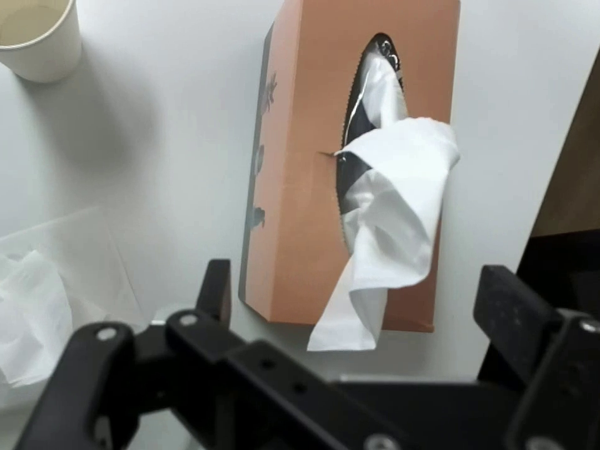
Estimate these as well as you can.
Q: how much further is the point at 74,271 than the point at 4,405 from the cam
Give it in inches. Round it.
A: 2 in.
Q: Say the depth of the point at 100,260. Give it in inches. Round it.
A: 15 in.
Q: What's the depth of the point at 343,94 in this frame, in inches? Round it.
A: 12 in.
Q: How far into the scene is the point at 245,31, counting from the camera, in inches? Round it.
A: 16 in.
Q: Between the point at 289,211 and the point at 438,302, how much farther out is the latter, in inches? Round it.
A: 7 in.
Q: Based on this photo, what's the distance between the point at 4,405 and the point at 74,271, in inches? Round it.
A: 4 in.
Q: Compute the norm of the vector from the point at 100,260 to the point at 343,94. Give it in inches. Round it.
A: 9 in.
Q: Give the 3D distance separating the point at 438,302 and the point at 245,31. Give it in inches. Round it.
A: 13 in.
